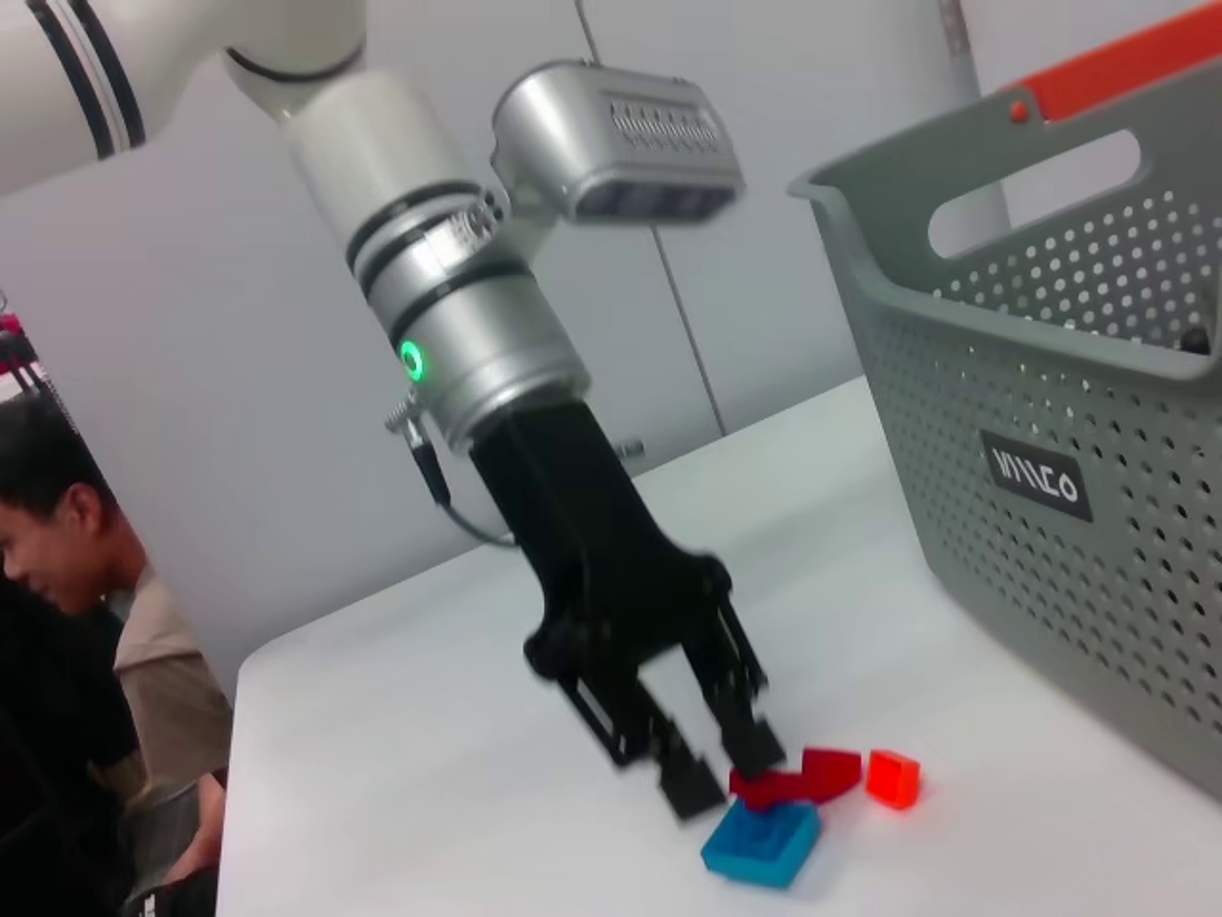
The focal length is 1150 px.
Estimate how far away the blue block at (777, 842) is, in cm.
41.4
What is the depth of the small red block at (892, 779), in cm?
41.2
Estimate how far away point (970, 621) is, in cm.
51.0
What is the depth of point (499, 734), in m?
0.561
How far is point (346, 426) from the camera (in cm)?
77.9
